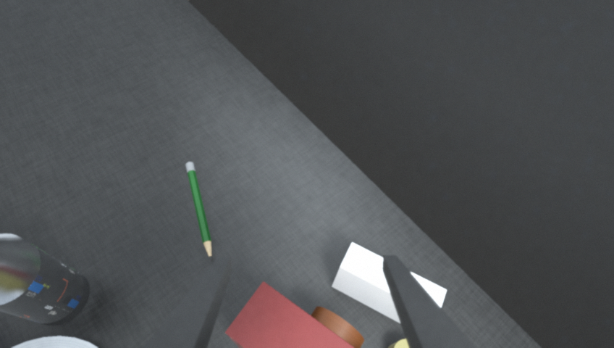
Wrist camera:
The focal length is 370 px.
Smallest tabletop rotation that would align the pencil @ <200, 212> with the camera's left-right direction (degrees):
71°
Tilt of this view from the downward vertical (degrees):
31°
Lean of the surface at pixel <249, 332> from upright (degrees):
90°
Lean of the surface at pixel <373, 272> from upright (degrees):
90°
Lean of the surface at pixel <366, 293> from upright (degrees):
0°
